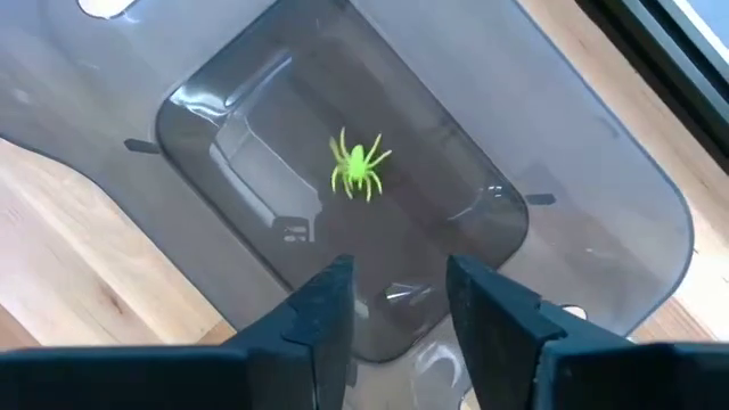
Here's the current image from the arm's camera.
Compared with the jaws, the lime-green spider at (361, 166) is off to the left.
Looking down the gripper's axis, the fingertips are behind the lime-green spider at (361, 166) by 8 cm.
